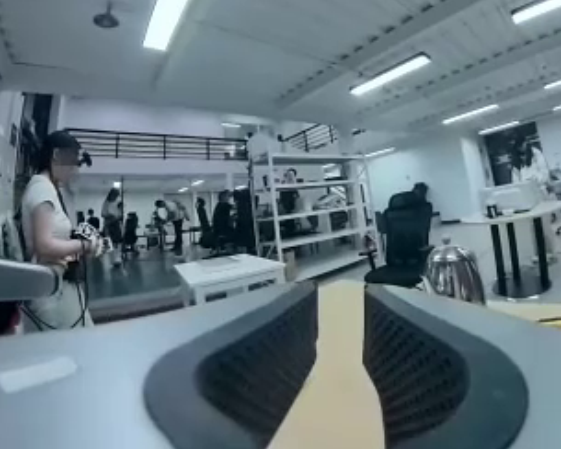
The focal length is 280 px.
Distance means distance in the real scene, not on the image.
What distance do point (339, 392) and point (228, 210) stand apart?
14.115 ft

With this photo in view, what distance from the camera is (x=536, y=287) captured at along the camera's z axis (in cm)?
187.9

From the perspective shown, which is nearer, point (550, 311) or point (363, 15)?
point (550, 311)

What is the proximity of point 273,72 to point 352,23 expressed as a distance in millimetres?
1308

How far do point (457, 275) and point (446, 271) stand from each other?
2.6cm

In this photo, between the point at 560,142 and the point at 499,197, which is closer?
the point at 499,197

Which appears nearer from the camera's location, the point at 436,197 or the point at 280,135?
the point at 436,197

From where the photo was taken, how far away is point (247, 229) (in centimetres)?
426.0

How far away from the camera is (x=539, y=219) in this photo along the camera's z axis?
5.752 feet

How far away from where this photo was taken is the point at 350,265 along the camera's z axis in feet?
14.54

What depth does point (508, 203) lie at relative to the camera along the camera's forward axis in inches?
72.74

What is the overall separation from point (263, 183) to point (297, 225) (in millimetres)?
983

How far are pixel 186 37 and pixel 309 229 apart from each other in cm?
336.0

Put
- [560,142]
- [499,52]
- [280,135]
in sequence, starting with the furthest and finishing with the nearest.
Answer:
[280,135] → [560,142] → [499,52]

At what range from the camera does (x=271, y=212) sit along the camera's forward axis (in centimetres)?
393.4

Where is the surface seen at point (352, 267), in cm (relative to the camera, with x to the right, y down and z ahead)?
(109.7, 70.5, 434.3)

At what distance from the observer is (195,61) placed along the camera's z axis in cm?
282.3

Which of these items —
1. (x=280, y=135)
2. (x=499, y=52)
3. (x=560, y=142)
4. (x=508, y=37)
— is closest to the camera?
(x=508, y=37)

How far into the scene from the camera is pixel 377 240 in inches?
183.68

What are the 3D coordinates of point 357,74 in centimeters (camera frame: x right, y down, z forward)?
(95.8, -191.9, 311.3)

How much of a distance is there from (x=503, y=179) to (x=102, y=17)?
5716 mm

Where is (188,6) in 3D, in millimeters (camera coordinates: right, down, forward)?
(-832, -1657, 1780)

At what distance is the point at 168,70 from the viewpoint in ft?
8.70
